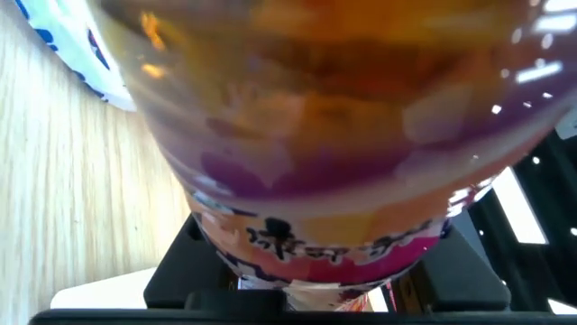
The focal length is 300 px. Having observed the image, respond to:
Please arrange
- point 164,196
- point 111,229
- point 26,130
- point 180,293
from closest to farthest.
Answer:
point 180,293, point 26,130, point 111,229, point 164,196

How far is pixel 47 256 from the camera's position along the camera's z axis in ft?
0.478

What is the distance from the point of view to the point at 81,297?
13.4 cm

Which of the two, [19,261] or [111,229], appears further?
[111,229]

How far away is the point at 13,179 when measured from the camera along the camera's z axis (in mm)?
141

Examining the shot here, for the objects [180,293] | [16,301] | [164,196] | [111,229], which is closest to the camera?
[180,293]

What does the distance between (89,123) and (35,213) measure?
3.05 inches

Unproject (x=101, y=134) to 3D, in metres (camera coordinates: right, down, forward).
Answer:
(-0.134, -0.021, 0.211)

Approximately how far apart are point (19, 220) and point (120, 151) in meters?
0.095

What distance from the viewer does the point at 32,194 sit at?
14.8 centimetres

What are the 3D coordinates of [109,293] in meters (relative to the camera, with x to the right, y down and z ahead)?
(-0.081, 0.059, 0.134)

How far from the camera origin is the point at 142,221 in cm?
22.6

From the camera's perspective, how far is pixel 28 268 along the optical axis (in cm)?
13.6

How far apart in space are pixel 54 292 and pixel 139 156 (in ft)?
0.410

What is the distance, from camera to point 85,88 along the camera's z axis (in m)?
0.208

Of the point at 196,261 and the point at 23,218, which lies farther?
the point at 23,218

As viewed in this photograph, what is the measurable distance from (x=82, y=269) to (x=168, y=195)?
0.116 m

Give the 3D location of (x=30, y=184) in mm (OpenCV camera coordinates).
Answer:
(-130, 10, 148)

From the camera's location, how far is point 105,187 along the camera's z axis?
199 mm

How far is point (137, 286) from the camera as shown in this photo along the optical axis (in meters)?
0.136

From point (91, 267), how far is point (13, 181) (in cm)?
6.0

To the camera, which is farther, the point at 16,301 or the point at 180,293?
the point at 16,301

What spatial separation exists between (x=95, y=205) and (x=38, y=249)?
45 millimetres
